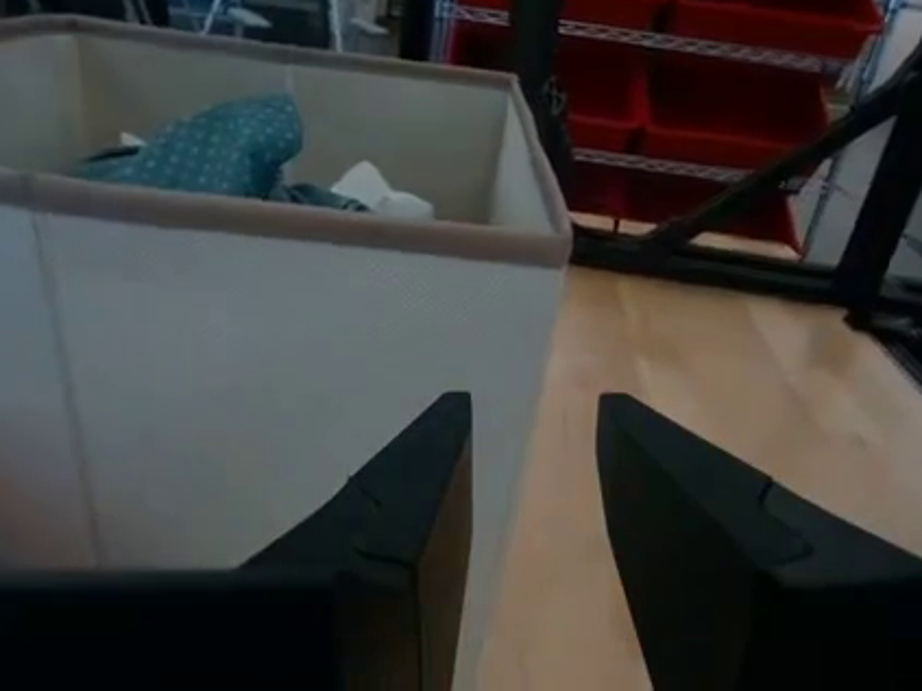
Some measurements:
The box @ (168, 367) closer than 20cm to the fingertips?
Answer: Yes
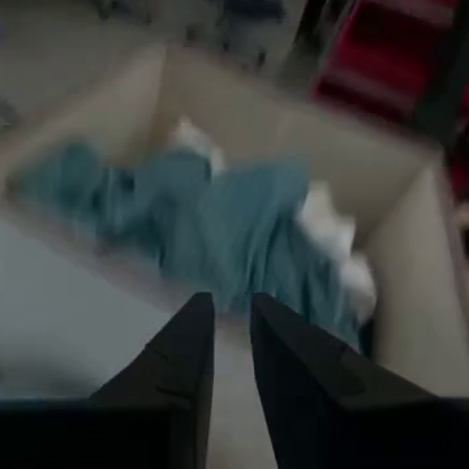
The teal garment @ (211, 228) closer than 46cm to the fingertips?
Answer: Yes
